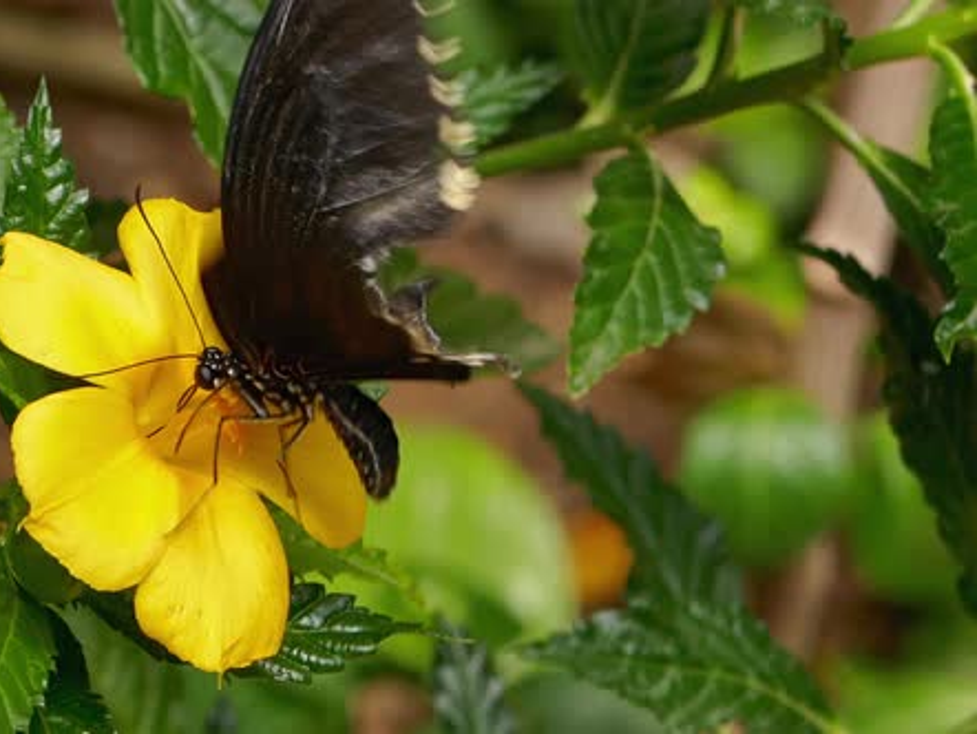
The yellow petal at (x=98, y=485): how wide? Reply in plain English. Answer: It's about 0.022 m across.
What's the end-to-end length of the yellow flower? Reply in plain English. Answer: Around 0.051 m, longest side.
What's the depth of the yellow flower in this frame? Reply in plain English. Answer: Estimated at 0.279 m.
